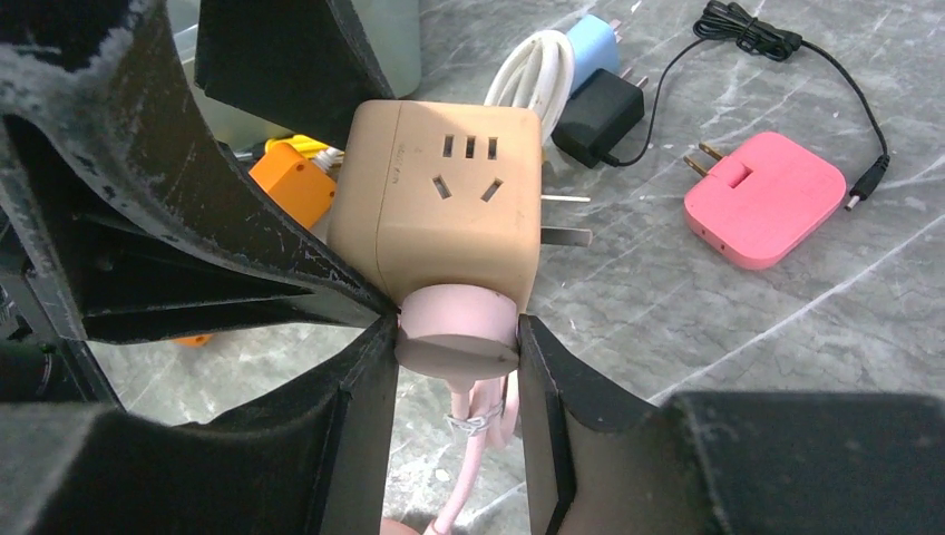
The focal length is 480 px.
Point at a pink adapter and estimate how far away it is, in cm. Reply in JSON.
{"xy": [766, 195], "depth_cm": 24.4}
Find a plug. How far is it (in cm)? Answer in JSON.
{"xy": [602, 114], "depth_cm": 28.4}
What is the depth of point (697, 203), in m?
0.256
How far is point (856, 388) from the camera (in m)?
0.216
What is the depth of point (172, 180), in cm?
6.7
